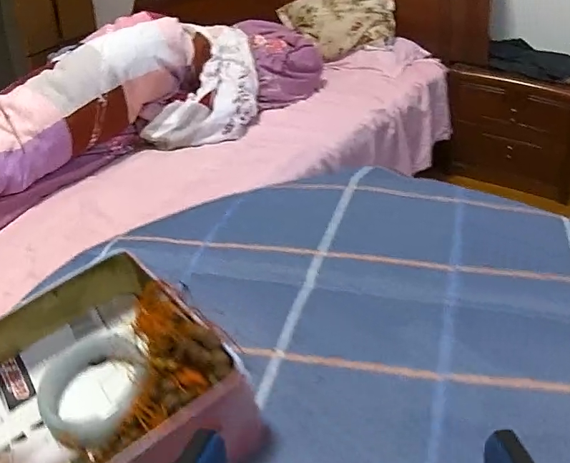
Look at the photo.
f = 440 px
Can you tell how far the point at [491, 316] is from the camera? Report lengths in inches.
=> Close to 9 in.
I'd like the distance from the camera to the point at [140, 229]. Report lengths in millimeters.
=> The depth is 377 mm.
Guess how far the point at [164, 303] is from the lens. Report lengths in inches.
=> Roughly 9 in from the viewpoint.
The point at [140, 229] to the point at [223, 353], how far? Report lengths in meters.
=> My estimate is 0.23 m.
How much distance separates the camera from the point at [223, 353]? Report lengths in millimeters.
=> Estimated at 182 mm.
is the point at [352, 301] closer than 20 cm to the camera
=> no
